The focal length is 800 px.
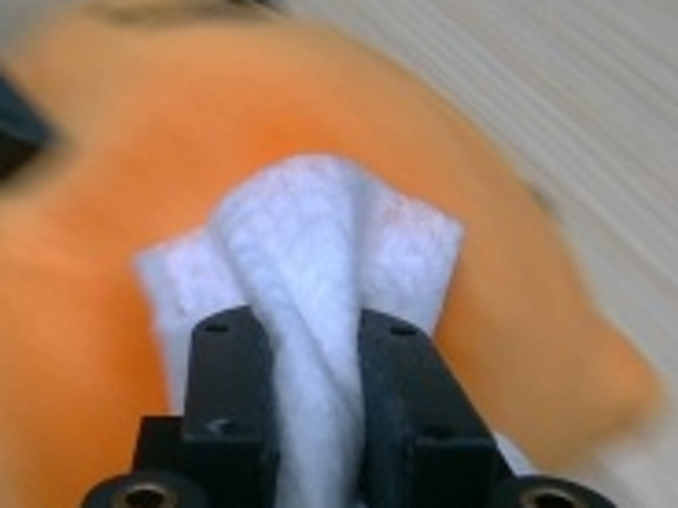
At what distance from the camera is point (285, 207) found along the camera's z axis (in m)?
0.109

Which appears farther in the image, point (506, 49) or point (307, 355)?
point (506, 49)

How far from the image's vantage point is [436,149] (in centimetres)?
13.6

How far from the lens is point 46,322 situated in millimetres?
100

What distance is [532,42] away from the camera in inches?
12.53

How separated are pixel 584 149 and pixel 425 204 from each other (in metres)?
0.169

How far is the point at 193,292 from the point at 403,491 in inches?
1.70

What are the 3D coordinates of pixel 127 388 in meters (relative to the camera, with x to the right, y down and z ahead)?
(-0.028, 0.017, 0.100)

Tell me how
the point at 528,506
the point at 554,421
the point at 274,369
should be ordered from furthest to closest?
the point at 554,421
the point at 274,369
the point at 528,506

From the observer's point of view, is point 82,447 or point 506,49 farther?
point 506,49

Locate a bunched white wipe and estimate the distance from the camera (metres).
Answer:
(322,266), 0.102 metres

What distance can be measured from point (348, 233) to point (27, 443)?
0.166 feet

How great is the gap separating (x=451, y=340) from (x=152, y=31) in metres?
0.072

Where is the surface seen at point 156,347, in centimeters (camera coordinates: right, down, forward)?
(-2.4, 1.2, 10.3)

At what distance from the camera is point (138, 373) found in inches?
4.00

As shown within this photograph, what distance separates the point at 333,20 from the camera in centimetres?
31.5

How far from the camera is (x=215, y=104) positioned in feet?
0.399

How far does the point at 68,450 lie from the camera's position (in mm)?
99

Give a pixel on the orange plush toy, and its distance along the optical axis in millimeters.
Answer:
(49, 351), 98 millimeters
